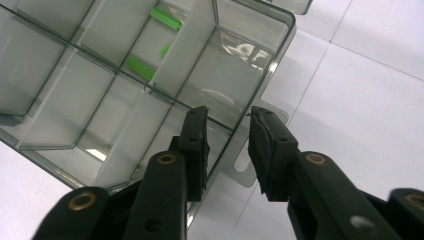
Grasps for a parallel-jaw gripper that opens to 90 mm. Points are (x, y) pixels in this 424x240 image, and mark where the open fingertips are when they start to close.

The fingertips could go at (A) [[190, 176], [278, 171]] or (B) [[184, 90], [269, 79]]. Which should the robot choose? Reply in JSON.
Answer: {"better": "A", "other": "misses"}

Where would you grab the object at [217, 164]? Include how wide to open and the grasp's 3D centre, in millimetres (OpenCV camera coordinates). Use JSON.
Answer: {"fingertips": [[194, 152], [268, 144]], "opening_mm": 44, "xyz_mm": [12, 17, 130]}

